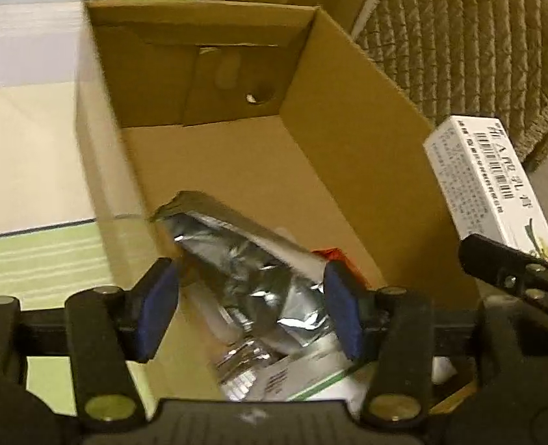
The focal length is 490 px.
At which pixel can you see a white carton, and how far away, in cm? Answer: (484, 180), 21.1cm
Going by depth from the camera, is the spot at (432, 47) the nearer one relative to the spot at (508, 56)? Answer: no
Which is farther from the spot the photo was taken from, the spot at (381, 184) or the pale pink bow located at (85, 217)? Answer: I don't see a pale pink bow.
How much distance separates the camera from the spot at (274, 96)? Answer: The depth of the spot at (274, 96) is 46.3cm.
